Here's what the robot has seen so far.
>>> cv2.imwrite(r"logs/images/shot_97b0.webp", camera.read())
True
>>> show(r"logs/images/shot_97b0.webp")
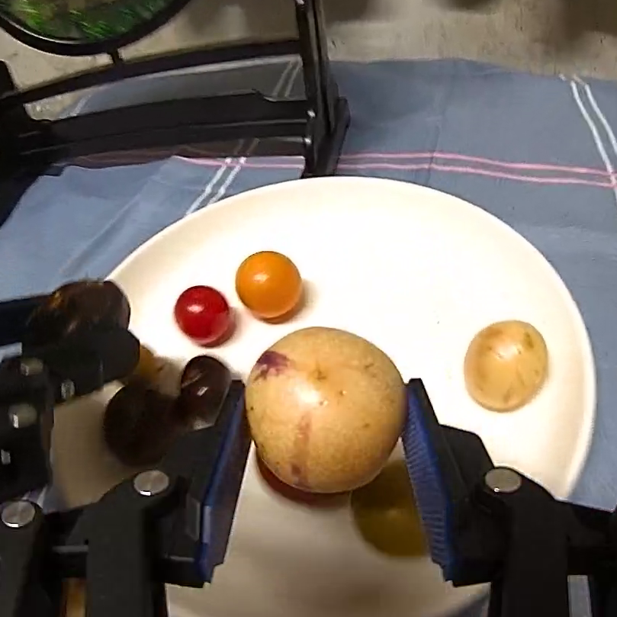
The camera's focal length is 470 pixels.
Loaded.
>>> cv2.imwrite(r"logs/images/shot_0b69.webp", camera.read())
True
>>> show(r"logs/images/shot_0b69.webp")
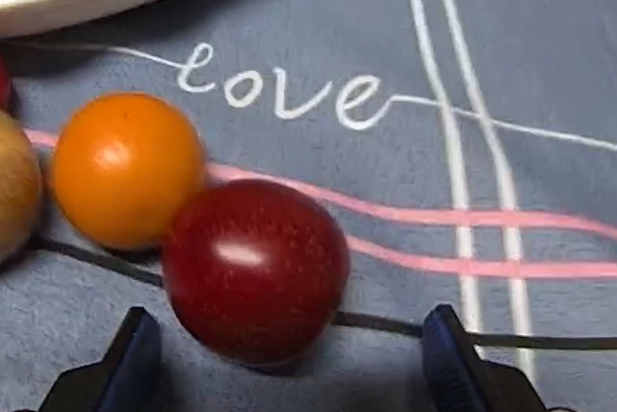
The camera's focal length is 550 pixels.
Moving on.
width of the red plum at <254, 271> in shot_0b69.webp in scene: 1.5 inches
